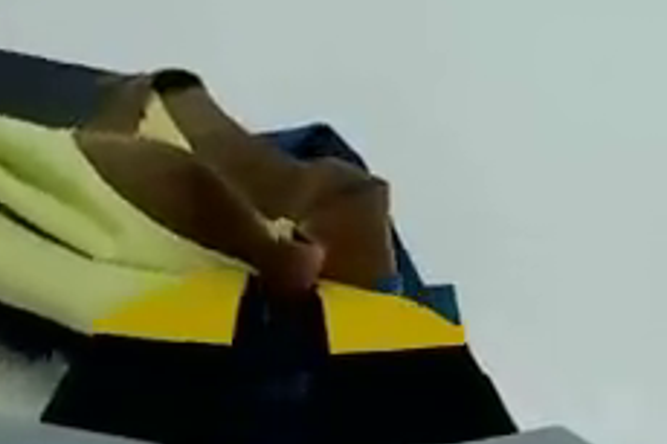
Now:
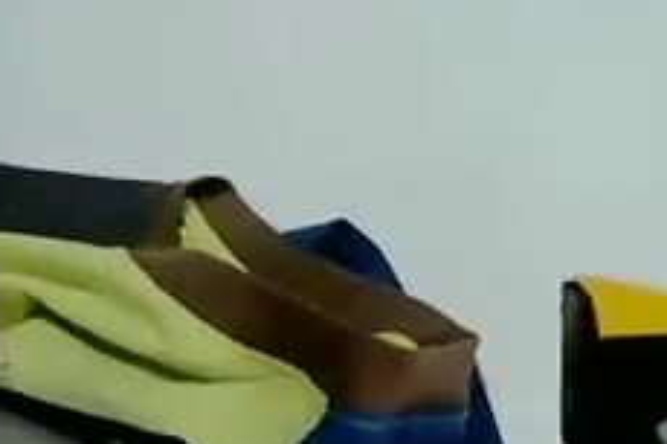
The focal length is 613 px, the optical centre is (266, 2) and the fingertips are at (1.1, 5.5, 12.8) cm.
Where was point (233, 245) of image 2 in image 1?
[199, 144]
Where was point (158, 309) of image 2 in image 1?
[94, 195]
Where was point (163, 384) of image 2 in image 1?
[95, 277]
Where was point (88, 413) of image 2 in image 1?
[10, 305]
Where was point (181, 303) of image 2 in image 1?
[118, 190]
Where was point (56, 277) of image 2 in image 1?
out of view
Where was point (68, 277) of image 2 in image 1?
[8, 157]
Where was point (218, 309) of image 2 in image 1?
[159, 199]
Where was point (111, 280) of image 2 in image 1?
[51, 162]
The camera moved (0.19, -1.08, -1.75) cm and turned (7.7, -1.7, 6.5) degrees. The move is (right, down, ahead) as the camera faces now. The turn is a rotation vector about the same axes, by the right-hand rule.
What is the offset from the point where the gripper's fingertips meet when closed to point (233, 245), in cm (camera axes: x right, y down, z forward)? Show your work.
In image 1: (199, 144)
Lens distortion: too large to triangulate
Depth ≈ 19.8 cm
Right of the camera ≈ -1.1 cm
Down from the camera ≈ 8.3 cm
From the fingertips = (right, down, depth) − fingertips = (-1.1, 8.3, 19.8) − (1.1, 5.5, 12.8) = (-2.2, 2.8, 7.0) cm
Would closing now pinch that exact spot? no
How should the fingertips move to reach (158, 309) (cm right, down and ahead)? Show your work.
In image 1: (94, 195)
Lens distortion: too large to triangulate
Depth ≈ 15.9 cm
Right of the camera ≈ -3.1 cm
Down from the camera ≈ 8.9 cm
From the fingertips = (right, down, depth) − fingertips = (-3.1, 8.9, 15.9) − (1.1, 5.5, 12.8) = (-4.2, 3.4, 3.1) cm
Would closing now pinch that exact spot? no
